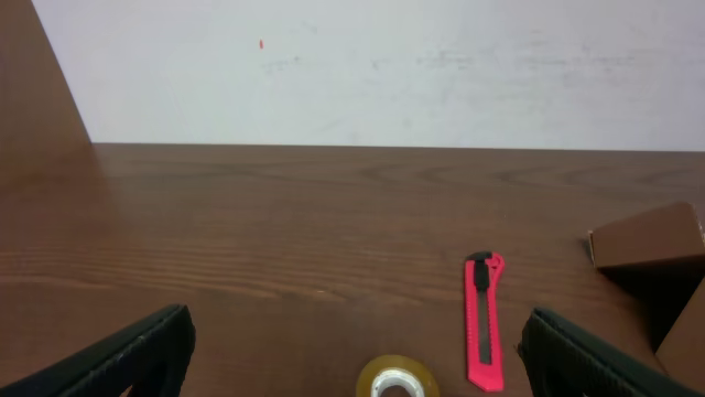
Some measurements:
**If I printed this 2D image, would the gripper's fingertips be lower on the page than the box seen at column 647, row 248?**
yes

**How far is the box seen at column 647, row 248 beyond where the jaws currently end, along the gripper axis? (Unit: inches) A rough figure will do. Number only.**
6

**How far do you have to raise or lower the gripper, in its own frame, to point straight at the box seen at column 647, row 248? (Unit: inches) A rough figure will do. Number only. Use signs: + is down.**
3

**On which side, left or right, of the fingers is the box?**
right

